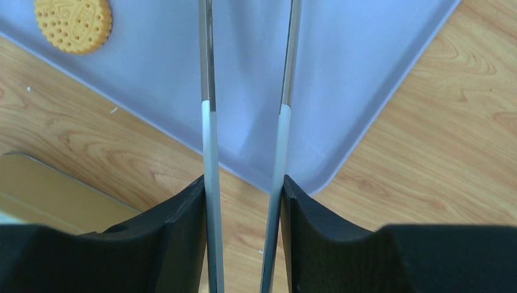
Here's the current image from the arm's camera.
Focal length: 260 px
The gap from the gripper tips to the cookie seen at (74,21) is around 6.1 inches.
